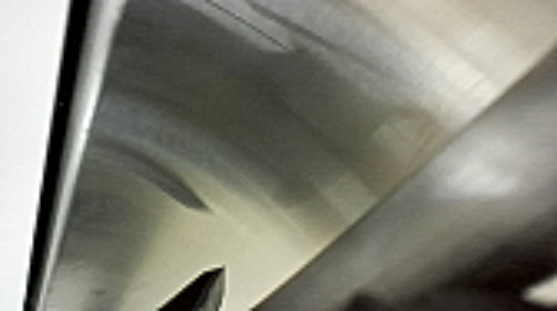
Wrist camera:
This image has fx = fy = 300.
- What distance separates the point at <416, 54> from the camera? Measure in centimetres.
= 12.5
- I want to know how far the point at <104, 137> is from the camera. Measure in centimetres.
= 13.3
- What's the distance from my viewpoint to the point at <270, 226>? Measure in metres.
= 0.198
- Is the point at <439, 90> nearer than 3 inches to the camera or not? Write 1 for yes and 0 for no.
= 0
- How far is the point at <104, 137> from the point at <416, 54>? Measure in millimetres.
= 139
